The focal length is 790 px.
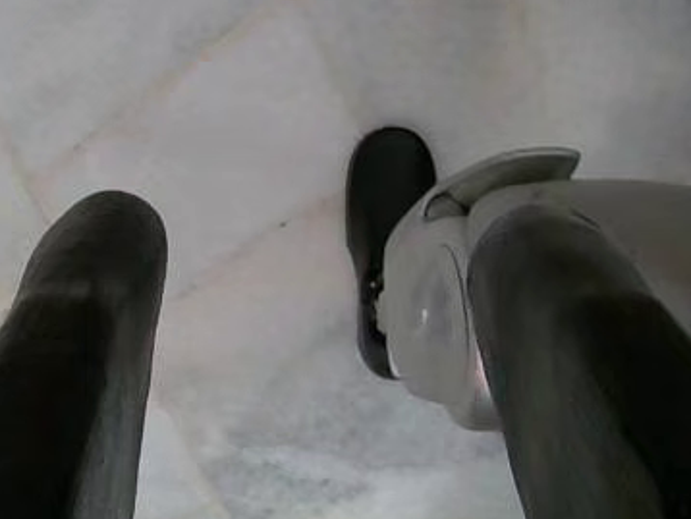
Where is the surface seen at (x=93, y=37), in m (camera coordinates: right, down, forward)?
(-0.200, -0.176, 0.598)

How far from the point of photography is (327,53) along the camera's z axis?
603 mm

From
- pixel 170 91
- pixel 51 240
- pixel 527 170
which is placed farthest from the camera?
pixel 170 91

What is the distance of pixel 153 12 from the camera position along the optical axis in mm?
595

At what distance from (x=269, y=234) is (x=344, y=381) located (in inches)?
5.30

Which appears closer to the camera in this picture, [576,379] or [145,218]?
[576,379]

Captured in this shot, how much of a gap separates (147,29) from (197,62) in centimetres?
4.8

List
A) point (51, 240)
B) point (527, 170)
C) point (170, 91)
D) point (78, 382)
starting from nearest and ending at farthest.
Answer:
1. point (78, 382)
2. point (51, 240)
3. point (527, 170)
4. point (170, 91)

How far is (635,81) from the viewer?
615 millimetres

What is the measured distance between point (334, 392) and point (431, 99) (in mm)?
247

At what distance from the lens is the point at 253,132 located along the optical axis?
613 mm

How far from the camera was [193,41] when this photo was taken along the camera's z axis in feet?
1.967

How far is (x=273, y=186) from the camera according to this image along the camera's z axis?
2.036ft

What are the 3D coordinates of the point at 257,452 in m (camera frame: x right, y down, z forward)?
(-0.075, 0.160, 0.659)

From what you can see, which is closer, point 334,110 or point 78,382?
point 78,382

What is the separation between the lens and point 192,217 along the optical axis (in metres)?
0.624

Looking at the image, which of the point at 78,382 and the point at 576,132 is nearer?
the point at 78,382

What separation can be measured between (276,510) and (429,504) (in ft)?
0.414

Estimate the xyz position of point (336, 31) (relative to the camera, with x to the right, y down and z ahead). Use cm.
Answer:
(-0.8, -17.6, 60.0)

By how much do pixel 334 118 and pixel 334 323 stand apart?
164 millimetres

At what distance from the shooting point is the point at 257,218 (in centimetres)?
62.5

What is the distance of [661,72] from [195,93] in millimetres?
357

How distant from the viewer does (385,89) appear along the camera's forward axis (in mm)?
609
